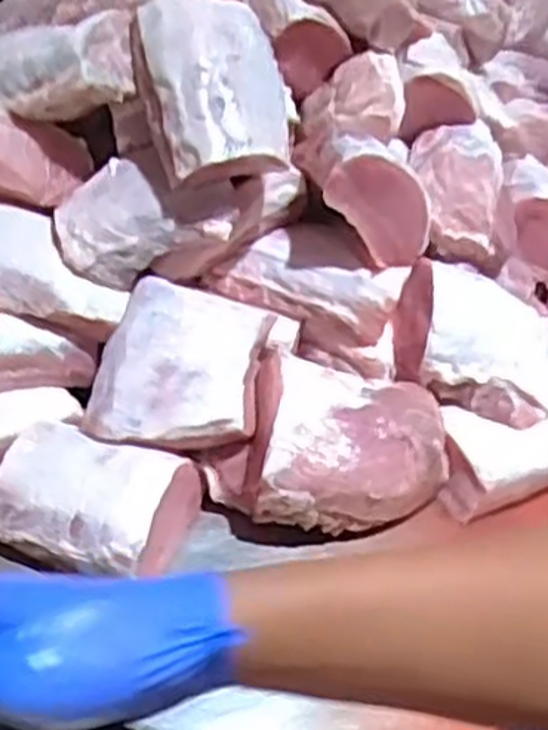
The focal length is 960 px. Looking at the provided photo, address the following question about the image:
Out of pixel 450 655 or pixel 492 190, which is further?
pixel 492 190

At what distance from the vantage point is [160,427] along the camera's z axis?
0.769m

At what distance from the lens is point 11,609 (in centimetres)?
35.4

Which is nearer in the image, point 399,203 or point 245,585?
point 245,585

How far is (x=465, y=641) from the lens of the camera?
36.9 cm

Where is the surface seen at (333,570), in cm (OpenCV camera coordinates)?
(2.4, 8.1, 37.4)

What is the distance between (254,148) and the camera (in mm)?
794

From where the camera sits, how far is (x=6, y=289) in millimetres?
824

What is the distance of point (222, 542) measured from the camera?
0.788 m

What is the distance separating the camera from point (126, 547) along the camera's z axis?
0.706 meters

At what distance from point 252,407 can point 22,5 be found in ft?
1.678

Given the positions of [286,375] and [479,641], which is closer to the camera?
[479,641]

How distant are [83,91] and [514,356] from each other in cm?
43.5

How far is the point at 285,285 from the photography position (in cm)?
87.8

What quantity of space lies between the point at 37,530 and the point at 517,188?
575 millimetres

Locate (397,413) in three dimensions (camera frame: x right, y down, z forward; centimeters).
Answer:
(10.2, 4.1, 79.3)

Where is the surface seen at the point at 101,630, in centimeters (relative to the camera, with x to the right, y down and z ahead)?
(-6.4, 9.8, 34.9)

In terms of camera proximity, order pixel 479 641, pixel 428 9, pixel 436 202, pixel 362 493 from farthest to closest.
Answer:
pixel 428 9 → pixel 436 202 → pixel 362 493 → pixel 479 641

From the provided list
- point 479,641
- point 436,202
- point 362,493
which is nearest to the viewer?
point 479,641

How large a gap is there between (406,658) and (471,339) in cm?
47.7

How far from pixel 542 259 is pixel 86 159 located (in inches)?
17.86

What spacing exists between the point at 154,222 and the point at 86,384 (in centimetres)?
15.7

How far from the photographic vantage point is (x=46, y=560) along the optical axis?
0.728m
